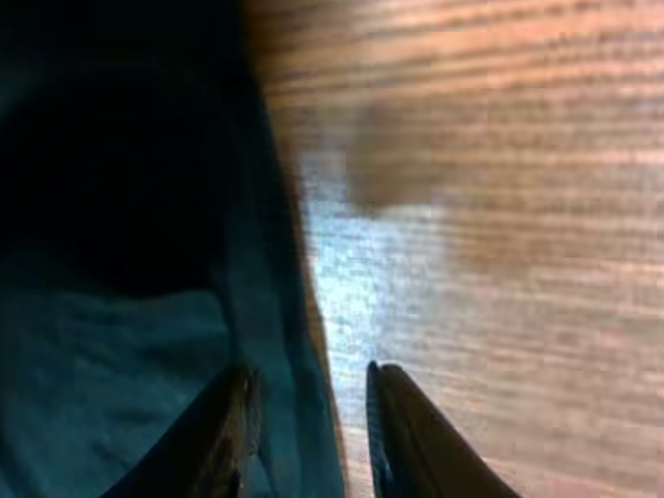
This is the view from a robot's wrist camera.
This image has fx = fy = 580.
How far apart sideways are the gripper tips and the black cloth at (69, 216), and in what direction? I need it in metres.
0.058 metres to the left
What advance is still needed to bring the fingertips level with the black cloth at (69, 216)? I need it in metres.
about 0.047 metres
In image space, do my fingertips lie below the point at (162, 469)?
no
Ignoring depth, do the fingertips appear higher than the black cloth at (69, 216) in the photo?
no
